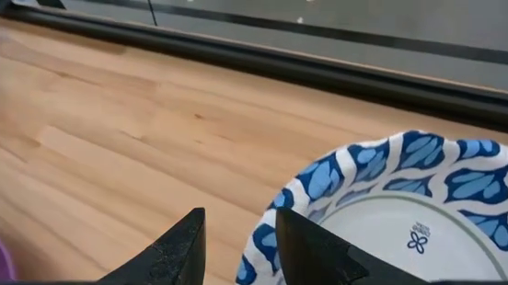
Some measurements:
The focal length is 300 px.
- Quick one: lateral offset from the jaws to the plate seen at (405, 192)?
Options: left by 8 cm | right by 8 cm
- right by 8 cm
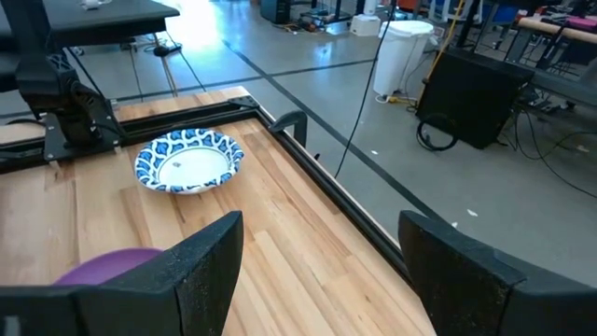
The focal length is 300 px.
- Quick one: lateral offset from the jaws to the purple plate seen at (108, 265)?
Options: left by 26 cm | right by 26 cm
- left by 26 cm
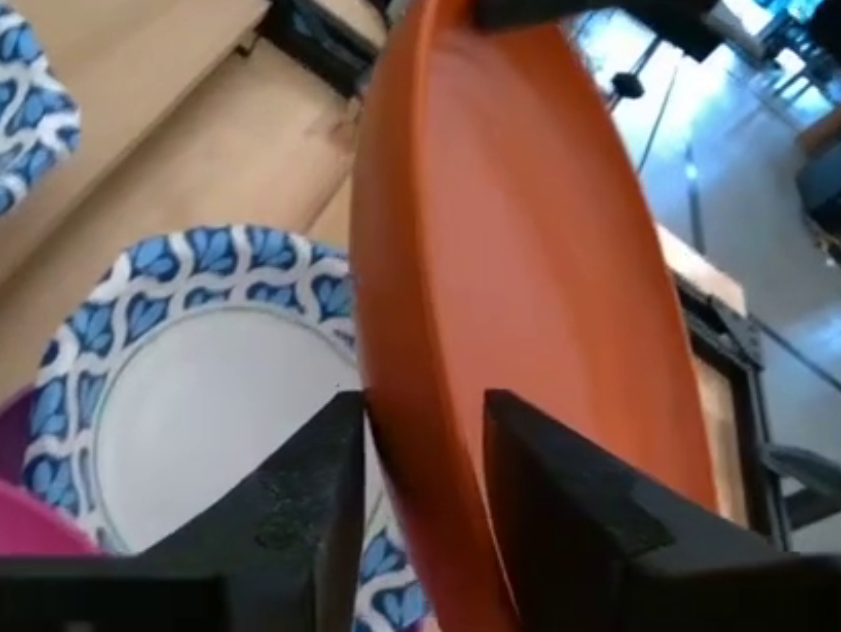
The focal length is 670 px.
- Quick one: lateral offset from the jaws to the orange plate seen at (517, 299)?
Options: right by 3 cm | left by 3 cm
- right by 3 cm
